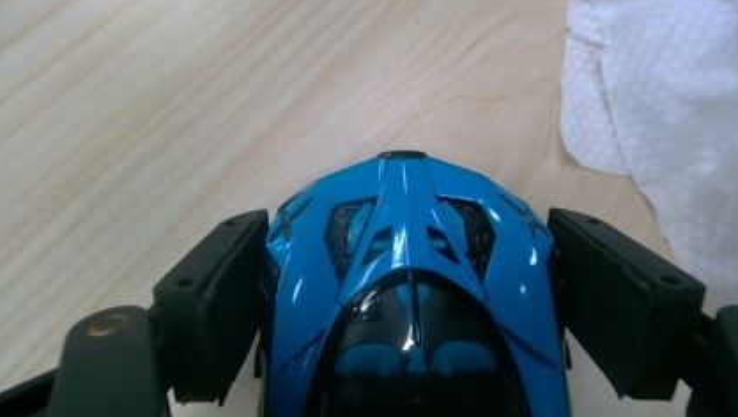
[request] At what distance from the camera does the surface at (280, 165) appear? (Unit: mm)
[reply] 112 millimetres
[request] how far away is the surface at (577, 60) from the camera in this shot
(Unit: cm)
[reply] 12.1 centimetres
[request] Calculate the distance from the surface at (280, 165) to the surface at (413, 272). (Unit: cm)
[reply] 5.8 centimetres
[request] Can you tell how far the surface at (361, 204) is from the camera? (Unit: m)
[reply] 0.079 metres
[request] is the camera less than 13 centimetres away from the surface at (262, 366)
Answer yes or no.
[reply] yes
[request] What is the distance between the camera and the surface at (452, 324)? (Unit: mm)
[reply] 70 millimetres
